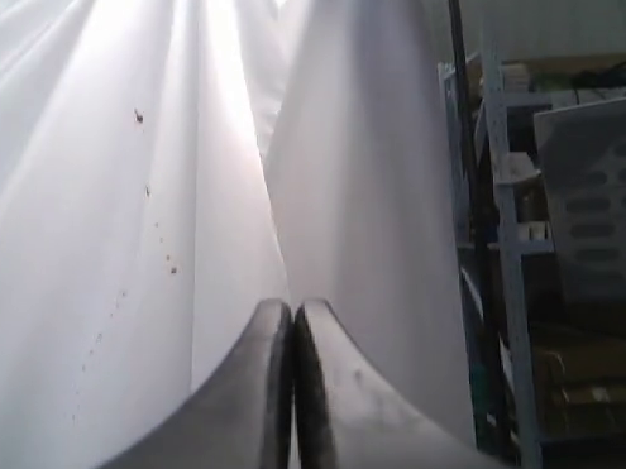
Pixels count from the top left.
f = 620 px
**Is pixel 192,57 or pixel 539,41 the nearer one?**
Pixel 192,57.

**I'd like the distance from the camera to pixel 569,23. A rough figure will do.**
2323mm.

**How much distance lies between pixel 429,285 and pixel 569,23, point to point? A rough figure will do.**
1880mm.

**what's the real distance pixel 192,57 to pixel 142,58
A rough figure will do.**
64mm.

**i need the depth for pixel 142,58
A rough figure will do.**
750mm.

